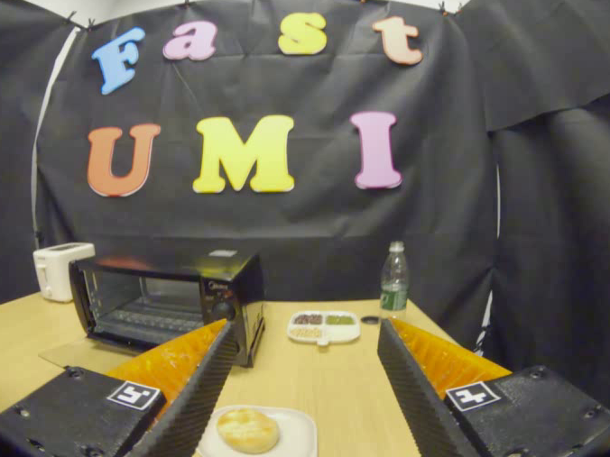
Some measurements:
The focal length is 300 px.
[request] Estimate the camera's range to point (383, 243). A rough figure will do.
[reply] It's 0.93 meters away.
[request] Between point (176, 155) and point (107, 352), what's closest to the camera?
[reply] Point (107, 352) is nearer.
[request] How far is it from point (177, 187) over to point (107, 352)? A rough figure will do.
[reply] Approximately 0.68 meters.
